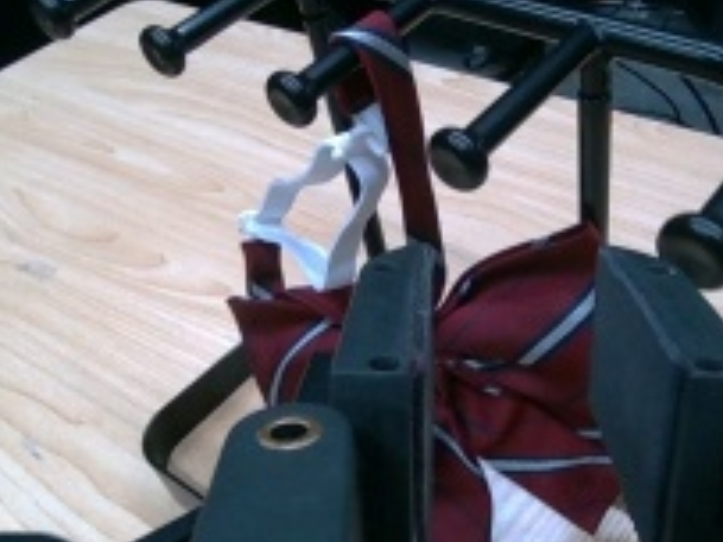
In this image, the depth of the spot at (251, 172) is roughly 48 cm.
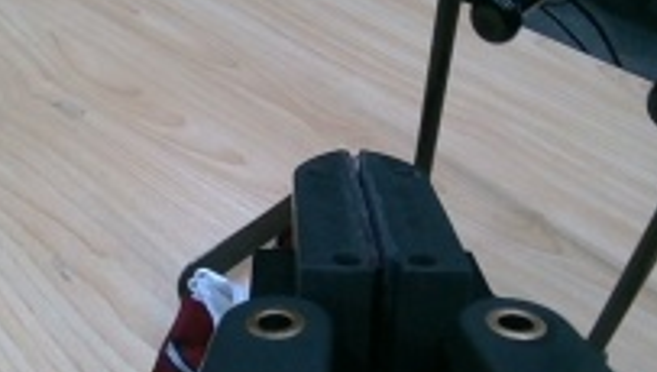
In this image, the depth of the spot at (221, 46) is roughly 47 cm.
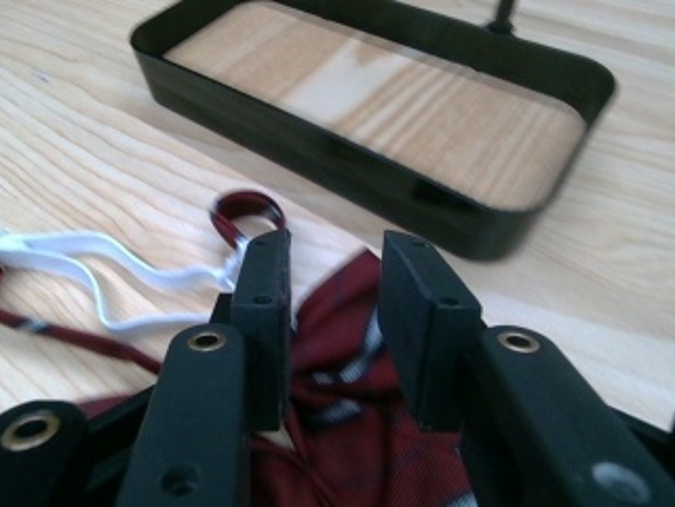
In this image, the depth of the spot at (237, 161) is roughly 20 cm.
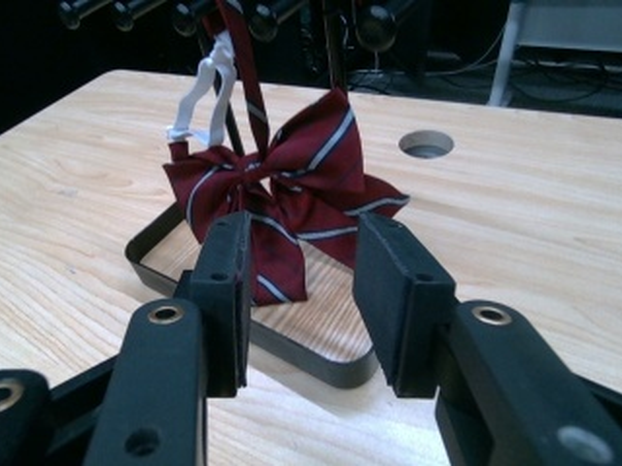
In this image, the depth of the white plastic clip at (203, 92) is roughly 24 cm.
